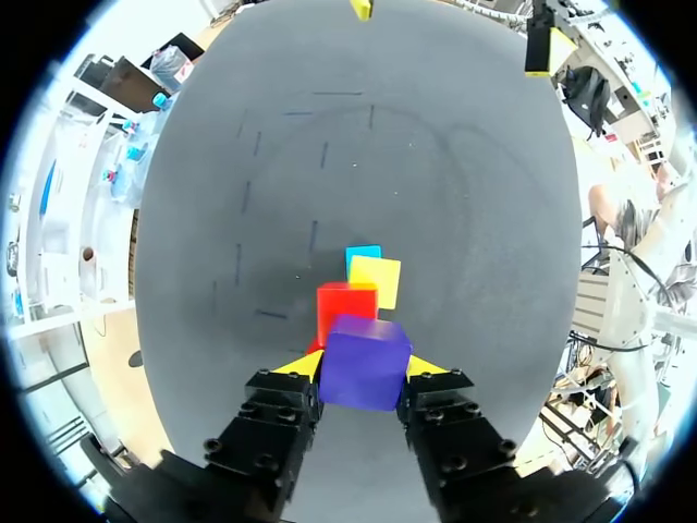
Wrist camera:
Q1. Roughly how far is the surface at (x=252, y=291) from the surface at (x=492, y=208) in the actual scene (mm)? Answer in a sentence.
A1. In the real scene, the surface at (x=252, y=291) and the surface at (x=492, y=208) are separated by 285 millimeters, point to point.

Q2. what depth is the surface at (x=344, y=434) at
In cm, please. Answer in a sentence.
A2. The depth of the surface at (x=344, y=434) is 23.6 centimeters.

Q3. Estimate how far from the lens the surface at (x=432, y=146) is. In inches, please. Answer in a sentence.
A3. The surface at (x=432, y=146) is at a depth of 8.8 inches.

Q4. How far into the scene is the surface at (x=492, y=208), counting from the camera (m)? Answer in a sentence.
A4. In camera coordinates, the surface at (x=492, y=208) has a depth of 0.225 meters.

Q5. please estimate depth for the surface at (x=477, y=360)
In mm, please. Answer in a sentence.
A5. The camera is separated from the surface at (x=477, y=360) by 231 millimeters.

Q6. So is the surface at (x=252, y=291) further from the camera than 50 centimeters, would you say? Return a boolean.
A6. false

